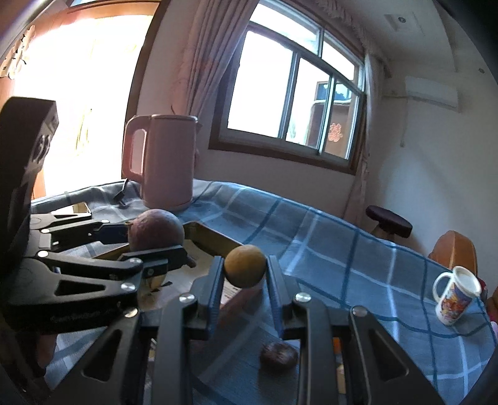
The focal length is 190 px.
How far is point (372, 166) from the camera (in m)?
2.08
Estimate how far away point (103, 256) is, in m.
0.18
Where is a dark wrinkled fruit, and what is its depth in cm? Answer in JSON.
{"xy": [278, 355], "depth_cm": 14.0}
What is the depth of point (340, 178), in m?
1.97
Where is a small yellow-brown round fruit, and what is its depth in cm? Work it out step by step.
Pixel: (245, 265)
Edge pixels: (223, 266), (266, 266)
Apparent size = 266 - 223 = 43 px
Real size ≈ 2.5 cm
Distance from the camera = focal length * real size / apparent size = 190 * 2.5 / 43 = 11.0 cm
